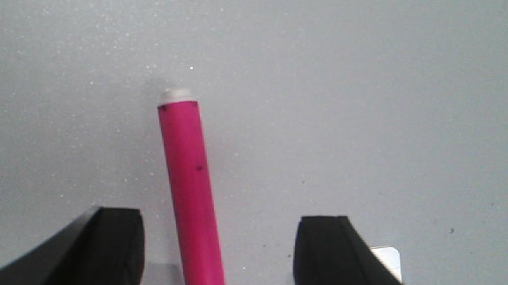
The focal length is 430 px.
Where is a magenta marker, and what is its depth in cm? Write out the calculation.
Pixel: (178, 110)
Edge pixels: (178, 235), (216, 229)
Span in pixels = sqrt((216 - 178)**2 + (235 - 229)**2) = 38 px
Actual span ~ 1.5 cm
Distance = focal length * actual span / span in pixels = 430 * 1.5 / 38 = 17.0 cm
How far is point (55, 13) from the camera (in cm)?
17.0
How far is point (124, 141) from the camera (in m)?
0.17
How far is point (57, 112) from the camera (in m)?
0.17
